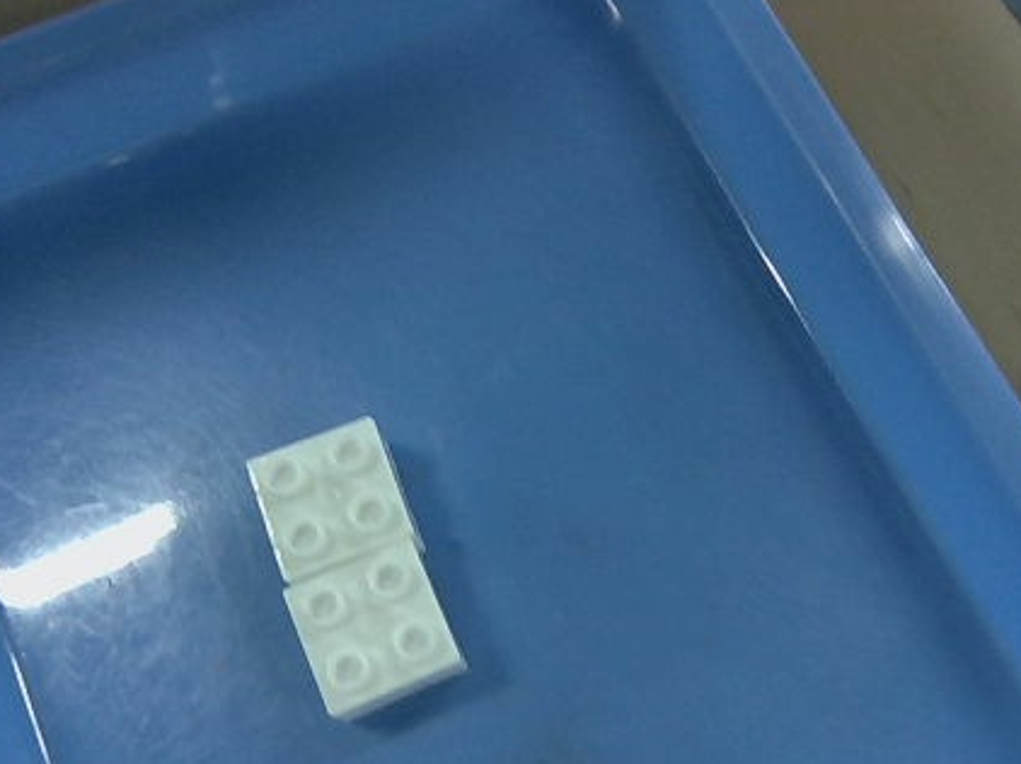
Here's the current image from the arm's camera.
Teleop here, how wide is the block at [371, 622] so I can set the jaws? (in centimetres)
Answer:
3.1
